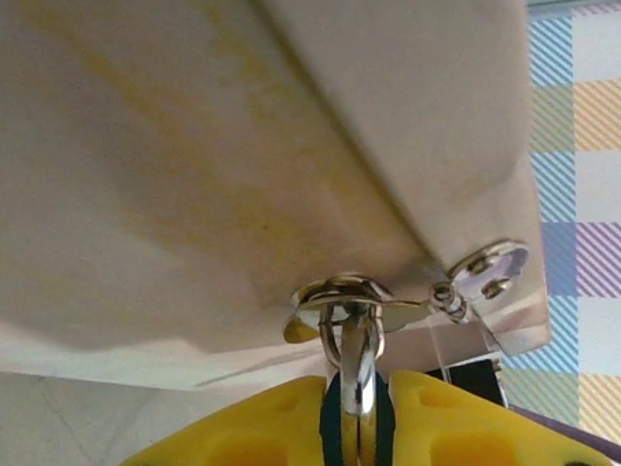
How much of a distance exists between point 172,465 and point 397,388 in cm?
3.5

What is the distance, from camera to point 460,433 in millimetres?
70

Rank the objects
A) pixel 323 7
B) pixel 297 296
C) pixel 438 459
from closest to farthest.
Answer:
pixel 323 7
pixel 438 459
pixel 297 296

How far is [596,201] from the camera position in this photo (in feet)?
2.029

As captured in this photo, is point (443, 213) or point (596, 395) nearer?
point (443, 213)

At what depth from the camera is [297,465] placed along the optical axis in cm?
6.6

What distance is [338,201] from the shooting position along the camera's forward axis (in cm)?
6.9

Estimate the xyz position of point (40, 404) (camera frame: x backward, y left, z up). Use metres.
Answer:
(-0.166, 0.078, -0.050)

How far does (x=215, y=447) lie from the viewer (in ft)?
0.238

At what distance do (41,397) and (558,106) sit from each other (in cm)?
65.3

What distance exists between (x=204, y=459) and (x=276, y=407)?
0.013 m

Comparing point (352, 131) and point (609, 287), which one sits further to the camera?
point (609, 287)

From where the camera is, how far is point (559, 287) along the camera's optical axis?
62.6 cm

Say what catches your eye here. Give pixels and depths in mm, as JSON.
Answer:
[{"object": "thin pale silvery metal key", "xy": [357, 370], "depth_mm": 72}]

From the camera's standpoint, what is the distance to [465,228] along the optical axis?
75mm

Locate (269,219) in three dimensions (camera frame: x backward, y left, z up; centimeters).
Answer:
(-7.3, 0.5, 0.2)

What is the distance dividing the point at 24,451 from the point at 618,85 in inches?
27.20

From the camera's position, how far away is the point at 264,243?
78mm
